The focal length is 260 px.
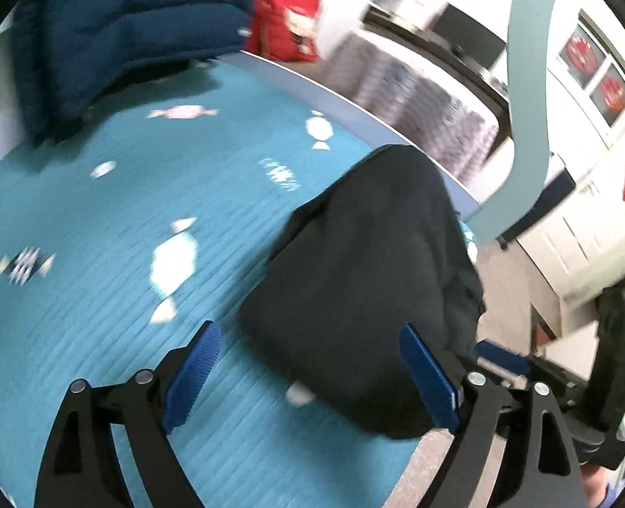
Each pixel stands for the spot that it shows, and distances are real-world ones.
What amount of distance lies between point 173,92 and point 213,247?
0.54 metres

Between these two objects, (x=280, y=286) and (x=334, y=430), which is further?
(x=334, y=430)

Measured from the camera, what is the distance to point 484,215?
0.58 m

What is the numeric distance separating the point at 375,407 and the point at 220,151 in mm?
531

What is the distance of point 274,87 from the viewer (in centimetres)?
68.3

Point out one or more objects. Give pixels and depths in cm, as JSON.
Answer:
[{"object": "teal bedspread", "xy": [113, 236], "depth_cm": 33.5}, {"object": "black garment", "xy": [364, 287], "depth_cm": 22.9}]

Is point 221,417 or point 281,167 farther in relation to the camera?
point 281,167

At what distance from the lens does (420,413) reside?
233mm

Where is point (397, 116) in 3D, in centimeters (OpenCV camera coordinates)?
(22.7, -36.7, 59.1)

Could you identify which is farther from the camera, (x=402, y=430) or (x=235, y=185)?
(x=235, y=185)

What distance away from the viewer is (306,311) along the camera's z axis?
0.23 metres

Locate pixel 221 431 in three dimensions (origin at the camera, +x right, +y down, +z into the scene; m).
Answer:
(-0.119, 0.233, 0.264)

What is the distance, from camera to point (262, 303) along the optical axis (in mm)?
235

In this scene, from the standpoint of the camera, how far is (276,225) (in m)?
0.45

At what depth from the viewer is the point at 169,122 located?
495 millimetres

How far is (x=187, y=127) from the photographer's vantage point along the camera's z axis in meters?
0.50

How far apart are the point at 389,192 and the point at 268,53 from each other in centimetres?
100.4

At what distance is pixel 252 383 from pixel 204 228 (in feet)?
0.83
